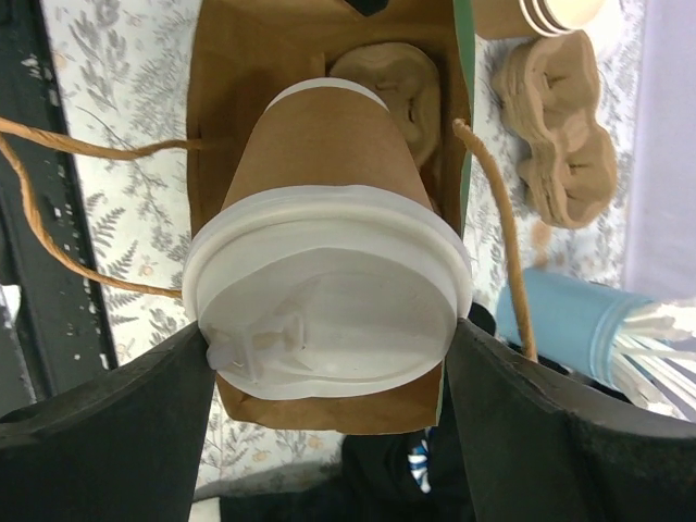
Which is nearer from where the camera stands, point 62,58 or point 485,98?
point 62,58

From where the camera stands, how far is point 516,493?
0.298 ft

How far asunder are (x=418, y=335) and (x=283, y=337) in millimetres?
40

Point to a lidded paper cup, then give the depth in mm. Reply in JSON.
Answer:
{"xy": [324, 218], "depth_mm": 128}

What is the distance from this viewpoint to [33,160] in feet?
1.148

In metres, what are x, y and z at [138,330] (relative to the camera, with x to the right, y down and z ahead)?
(-0.187, 0.062, 0.411)

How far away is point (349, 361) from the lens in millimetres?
143

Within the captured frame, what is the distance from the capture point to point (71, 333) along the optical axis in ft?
1.263

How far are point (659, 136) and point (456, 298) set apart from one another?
0.699 m

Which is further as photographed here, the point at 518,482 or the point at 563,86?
the point at 563,86

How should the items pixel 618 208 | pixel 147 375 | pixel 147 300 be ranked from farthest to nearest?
pixel 618 208, pixel 147 300, pixel 147 375

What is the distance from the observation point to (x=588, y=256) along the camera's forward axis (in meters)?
0.684

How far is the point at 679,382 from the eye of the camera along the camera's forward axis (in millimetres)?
510

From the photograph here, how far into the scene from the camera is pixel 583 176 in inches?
22.78

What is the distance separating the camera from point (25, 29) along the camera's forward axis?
0.332 meters

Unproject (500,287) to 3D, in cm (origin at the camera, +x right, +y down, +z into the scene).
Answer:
(19.6, 3.5, 61.3)

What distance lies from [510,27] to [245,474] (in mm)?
525

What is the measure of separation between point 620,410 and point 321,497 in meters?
0.459
